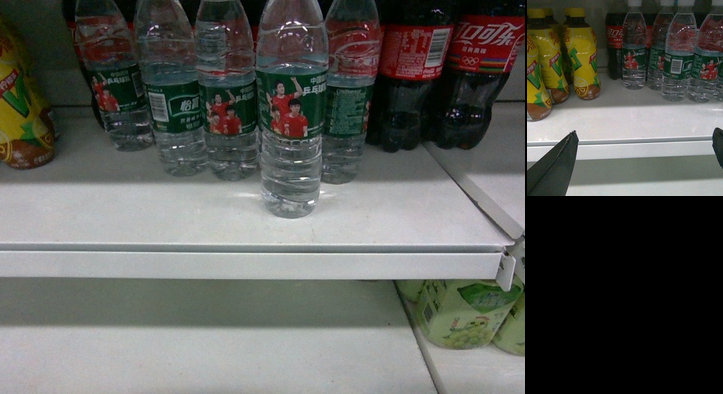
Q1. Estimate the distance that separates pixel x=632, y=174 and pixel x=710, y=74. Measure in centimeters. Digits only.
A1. 36.7

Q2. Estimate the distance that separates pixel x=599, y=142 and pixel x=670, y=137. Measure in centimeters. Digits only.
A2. 12.9

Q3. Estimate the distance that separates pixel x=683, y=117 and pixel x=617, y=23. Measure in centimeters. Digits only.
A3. 28.9

